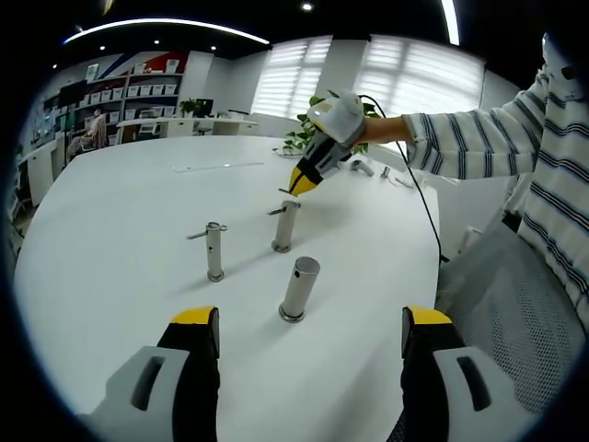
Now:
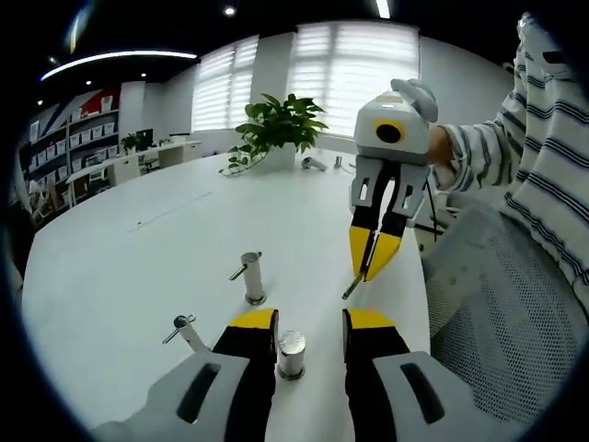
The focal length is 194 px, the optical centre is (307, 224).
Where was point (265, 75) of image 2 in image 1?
[333, 76]
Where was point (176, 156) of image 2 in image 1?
[231, 130]
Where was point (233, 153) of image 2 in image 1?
[289, 137]
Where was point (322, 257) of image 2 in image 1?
[350, 237]
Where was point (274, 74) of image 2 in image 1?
[342, 77]
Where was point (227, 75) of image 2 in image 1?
[296, 68]
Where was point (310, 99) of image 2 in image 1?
[372, 107]
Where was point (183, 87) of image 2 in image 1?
[251, 68]
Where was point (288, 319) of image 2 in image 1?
hidden
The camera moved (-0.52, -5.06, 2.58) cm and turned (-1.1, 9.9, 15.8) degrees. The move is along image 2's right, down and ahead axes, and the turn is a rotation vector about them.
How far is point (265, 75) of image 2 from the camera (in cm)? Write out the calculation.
Same point in image 1: (333, 76)
Lens distortion: too large to triangulate
Depth by eye ~ 223.1 cm
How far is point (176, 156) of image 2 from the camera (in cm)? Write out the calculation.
Same point in image 1: (231, 130)
Lens distortion: too large to triangulate
Depth by eye ~ 254.2 cm
